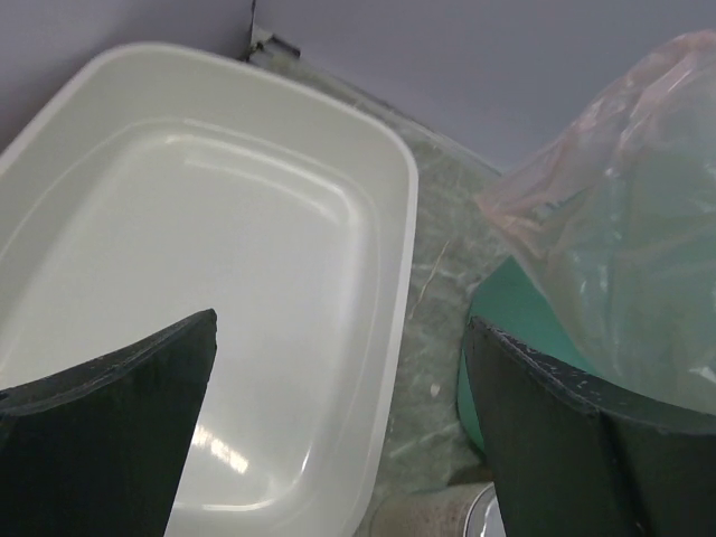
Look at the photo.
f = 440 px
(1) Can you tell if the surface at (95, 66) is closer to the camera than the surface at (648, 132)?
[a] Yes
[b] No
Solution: b
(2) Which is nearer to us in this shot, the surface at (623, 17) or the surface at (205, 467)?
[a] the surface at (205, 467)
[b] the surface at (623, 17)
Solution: a
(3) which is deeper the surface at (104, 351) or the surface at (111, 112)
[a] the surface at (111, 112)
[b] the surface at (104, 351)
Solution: a
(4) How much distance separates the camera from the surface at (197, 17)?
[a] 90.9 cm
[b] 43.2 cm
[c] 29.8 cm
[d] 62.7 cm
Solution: b
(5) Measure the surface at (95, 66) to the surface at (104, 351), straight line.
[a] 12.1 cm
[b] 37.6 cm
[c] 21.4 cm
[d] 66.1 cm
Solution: c
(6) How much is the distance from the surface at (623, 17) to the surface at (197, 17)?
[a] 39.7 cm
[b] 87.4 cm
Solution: a
